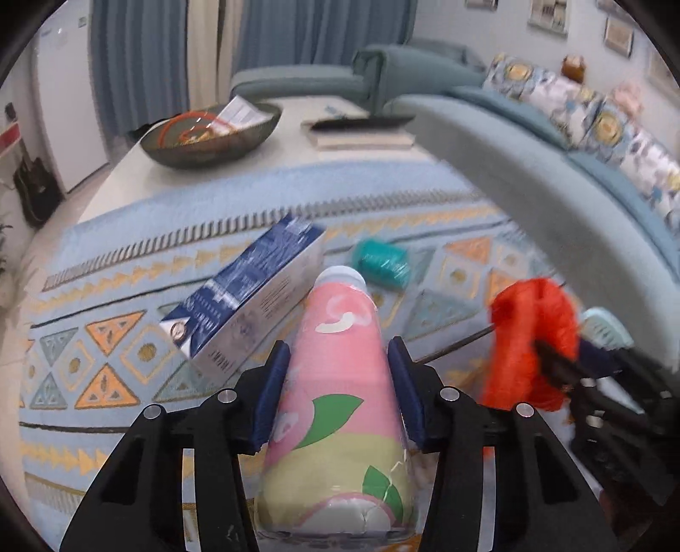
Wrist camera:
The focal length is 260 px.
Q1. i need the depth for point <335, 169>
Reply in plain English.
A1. From where the picture was taken, point <335, 169> is about 37.9 cm away.

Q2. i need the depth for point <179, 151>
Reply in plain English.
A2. From where the picture was taken, point <179, 151> is about 29.2 cm away.

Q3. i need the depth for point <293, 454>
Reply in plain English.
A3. From where the picture was taken, point <293, 454> is about 6.4 cm away.

